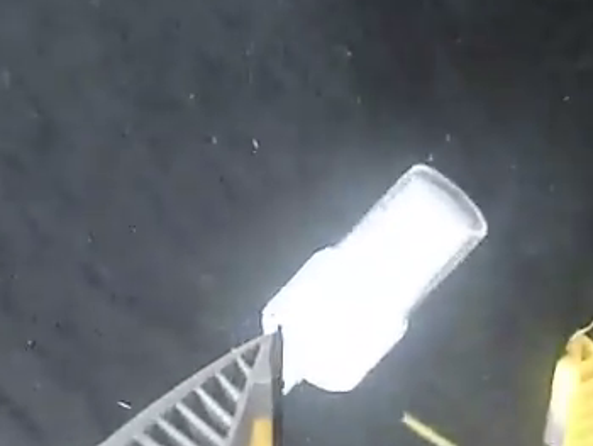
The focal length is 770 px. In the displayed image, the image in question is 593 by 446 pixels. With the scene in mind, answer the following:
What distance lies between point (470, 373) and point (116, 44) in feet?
0.333

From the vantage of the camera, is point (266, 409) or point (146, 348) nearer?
point (266, 409)

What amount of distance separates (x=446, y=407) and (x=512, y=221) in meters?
0.046

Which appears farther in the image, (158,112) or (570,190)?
(158,112)

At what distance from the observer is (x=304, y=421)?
180mm

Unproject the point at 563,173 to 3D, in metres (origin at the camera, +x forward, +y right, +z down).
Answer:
(0.139, 0.049, -0.009)

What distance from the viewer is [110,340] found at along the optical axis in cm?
19.4

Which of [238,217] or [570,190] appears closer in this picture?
[570,190]

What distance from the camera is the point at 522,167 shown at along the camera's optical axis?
0.141 m

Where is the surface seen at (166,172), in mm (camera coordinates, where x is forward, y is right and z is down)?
(172, -28, -11)

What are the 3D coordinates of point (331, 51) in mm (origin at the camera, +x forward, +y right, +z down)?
(149, 7, -33)

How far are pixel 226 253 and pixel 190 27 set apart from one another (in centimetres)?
4.8

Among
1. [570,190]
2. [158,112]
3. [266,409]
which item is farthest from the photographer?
[158,112]

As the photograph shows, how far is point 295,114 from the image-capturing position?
156 mm

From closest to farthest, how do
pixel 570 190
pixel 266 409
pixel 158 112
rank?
pixel 266 409 → pixel 570 190 → pixel 158 112

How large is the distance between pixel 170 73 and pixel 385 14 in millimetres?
48

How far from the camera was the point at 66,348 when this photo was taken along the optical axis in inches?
7.88

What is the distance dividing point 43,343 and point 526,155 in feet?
0.431

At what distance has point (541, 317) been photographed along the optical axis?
149 mm

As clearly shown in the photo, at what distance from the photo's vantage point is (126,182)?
177 mm

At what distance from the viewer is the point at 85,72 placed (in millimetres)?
172

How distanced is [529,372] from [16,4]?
134 mm

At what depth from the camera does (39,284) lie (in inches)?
7.74
